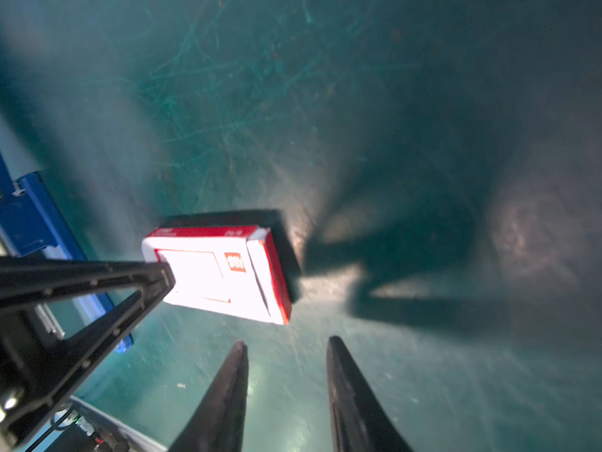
I'd like the distance from the camera to the spot at pixel x=174, y=229. Use cm. A rough figure will do. Say it as you would aloud. twelve centimetres
Please identify which of the spot at pixel x=459, y=354 and the spot at pixel x=406, y=403 is nearest the camera. the spot at pixel x=459, y=354
Straight-line distance, the spot at pixel x=174, y=229 to the spot at pixel x=406, y=403, in cm? A rough figure will do. Say it as you would aloud. thirteen centimetres
Let me know the depth of the spot at pixel x=100, y=142. Use cm. A rough figure will do. Say it as you would aloud. twelve centimetres
Let me check the distance from the spot at pixel x=459, y=354 to the spot at pixel x=323, y=142. Use cm. A rough figure will do. Say it as you would aloud. eight centimetres
Give the depth of the spot at pixel x=105, y=28 relative to the camera. Use cm. A rough figure will do. Say it as you would aloud. nine centimetres
Along the viewing direction, how far away is the spot at pixel x=411, y=154, in cm? A rough figure will do. Say it as you would aloud. seven centimetres
distance camera the spot at pixel x=323, y=142
Use cm. A rough figure will do. Say it as you would aloud. eight centimetres
